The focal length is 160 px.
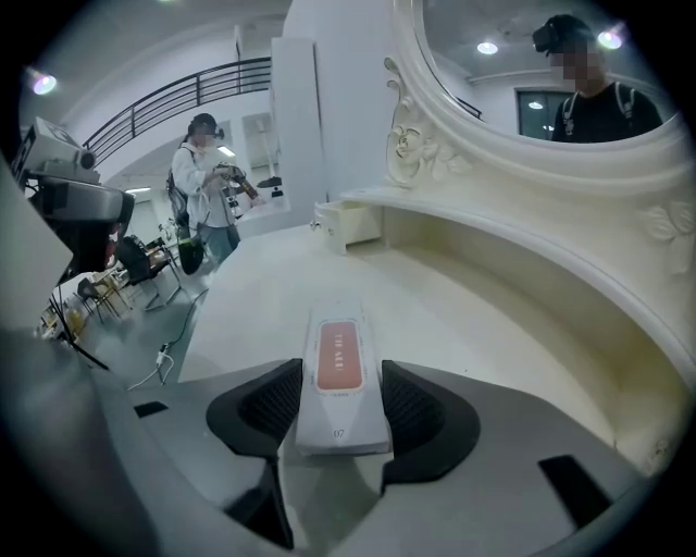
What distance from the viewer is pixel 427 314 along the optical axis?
0.15 metres

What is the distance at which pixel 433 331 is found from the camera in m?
0.14

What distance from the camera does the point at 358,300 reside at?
0.594 feet

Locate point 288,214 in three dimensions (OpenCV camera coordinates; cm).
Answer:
(-36.7, -40.5, 97.1)

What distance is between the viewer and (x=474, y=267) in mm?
217

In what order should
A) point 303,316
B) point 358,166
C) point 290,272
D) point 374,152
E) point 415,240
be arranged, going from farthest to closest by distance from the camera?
point 358,166 > point 374,152 > point 415,240 > point 290,272 > point 303,316

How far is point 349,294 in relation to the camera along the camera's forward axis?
0.19 metres

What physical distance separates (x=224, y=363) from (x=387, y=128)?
0.56 meters

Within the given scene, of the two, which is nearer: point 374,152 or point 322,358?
point 322,358

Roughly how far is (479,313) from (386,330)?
104mm

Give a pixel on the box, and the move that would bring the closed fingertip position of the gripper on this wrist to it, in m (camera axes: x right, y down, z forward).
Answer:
(339, 349), offset (0.002, -0.003, 0.005)

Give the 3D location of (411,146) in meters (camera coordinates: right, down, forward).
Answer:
(0.126, -0.257, 0.255)

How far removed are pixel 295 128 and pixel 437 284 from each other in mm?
1096

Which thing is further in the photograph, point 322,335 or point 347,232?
point 347,232

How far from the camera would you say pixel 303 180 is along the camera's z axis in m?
0.90

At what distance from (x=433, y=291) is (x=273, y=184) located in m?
2.53

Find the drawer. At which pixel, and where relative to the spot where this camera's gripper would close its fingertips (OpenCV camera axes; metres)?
(353,223), offset (0.019, -0.146, 0.161)

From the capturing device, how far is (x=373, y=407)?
0.273 feet

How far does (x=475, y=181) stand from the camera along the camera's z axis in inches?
7.33
